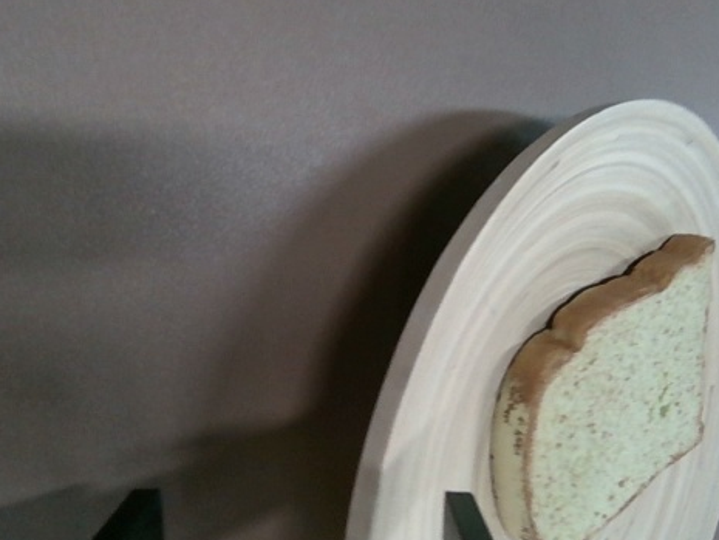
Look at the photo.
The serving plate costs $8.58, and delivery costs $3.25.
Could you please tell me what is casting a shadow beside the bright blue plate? The plate itself, but it's whitish, not blue
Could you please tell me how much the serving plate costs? The serving plate costs $8.58.
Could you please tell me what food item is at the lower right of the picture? A slice of bread
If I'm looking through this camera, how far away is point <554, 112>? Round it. 28 cm
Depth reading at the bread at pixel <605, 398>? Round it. 25 cm
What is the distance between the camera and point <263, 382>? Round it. 18 cm
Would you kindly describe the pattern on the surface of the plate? The plate has curved, concentric streaks that look like rings.
